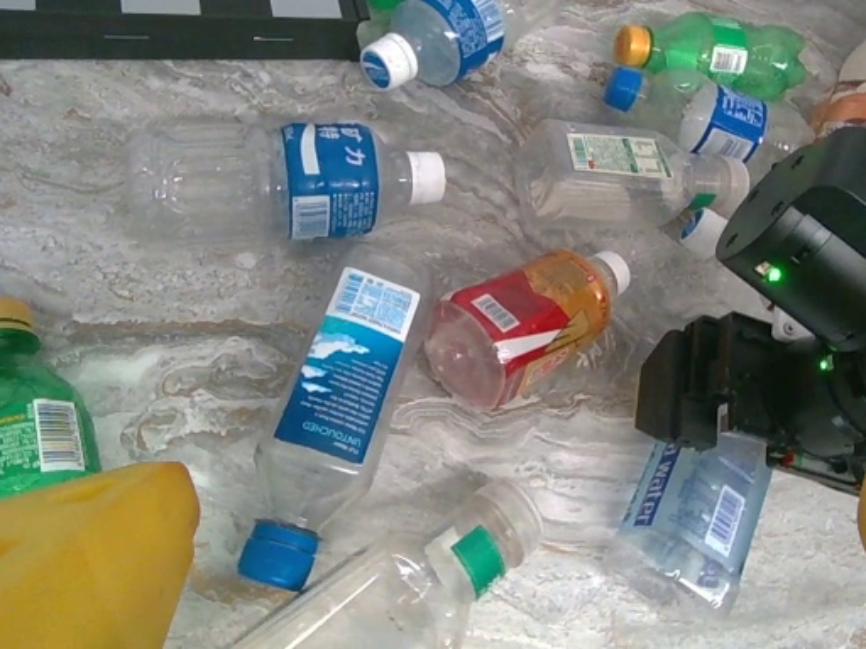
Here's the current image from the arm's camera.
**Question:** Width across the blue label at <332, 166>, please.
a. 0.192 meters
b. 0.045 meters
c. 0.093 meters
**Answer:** b

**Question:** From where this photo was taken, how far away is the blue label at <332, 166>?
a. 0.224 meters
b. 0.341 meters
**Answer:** b

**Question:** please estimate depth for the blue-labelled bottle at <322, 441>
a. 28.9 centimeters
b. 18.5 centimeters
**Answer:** a

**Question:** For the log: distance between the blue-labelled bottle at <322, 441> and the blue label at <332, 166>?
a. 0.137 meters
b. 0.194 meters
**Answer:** a

